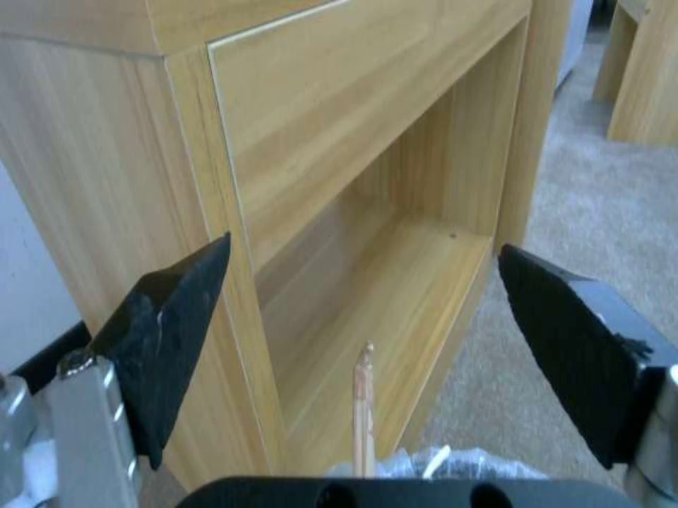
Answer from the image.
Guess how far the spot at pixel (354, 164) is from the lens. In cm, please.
20.7 centimeters, roughly.
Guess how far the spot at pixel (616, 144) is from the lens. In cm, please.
106.7 centimeters, roughly.
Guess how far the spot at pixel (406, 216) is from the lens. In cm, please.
77.2 centimeters, roughly.
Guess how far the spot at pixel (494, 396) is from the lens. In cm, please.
58.3 centimeters, roughly.
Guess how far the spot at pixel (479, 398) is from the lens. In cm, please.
58.6 centimeters, roughly.
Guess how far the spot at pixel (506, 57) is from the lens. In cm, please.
53.8 centimeters, roughly.
